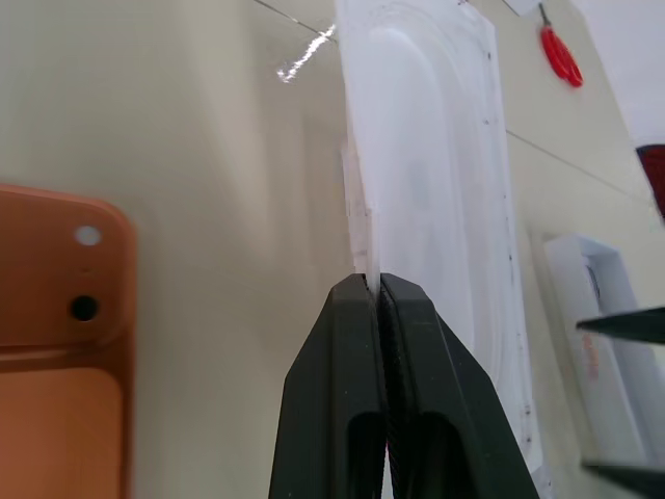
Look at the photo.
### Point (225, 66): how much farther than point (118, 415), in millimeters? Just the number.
70

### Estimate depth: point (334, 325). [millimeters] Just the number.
71

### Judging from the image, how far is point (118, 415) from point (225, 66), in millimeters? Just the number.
143

